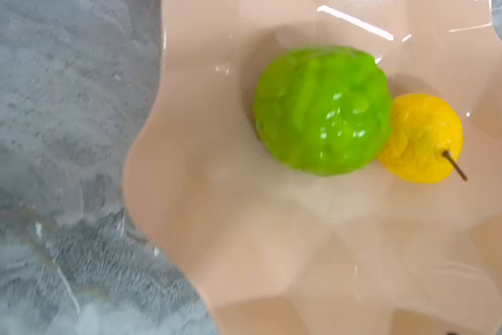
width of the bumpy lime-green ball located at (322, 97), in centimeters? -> 7.1 centimeters.
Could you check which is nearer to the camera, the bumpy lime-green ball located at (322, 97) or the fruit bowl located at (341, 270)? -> The bumpy lime-green ball.
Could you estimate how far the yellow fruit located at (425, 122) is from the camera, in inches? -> 8.3 inches.
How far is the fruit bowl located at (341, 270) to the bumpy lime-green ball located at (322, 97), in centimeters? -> 10.1 centimeters.
